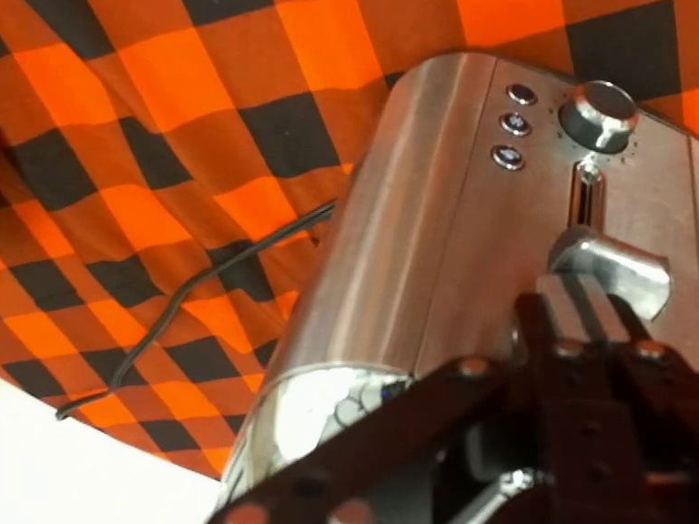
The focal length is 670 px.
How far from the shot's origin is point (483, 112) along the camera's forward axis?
0.748ft

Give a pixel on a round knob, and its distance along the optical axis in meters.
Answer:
[602, 114], 0.224 meters

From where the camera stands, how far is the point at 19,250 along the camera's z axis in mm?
465

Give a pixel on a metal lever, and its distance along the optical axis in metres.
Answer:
(633, 272), 0.167 metres

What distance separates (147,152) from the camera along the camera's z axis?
0.370 metres

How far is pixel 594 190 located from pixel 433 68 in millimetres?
77

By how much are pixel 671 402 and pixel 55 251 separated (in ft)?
1.396

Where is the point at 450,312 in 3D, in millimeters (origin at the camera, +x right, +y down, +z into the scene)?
(26, 13, 173)

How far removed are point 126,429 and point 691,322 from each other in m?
0.517

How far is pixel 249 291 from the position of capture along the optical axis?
0.422 m

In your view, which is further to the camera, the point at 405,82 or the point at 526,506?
the point at 405,82

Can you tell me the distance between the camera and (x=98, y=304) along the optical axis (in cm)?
48.3

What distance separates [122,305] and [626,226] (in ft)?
1.177

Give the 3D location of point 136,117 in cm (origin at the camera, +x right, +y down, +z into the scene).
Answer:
(-10.6, -7.3, 35.3)

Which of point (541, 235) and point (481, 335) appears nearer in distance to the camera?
point (481, 335)

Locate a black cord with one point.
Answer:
[169,308]

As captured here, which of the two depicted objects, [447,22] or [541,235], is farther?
[447,22]

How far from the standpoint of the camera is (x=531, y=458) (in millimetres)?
124

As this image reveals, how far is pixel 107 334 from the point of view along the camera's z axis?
507 mm

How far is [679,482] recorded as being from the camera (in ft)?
0.303
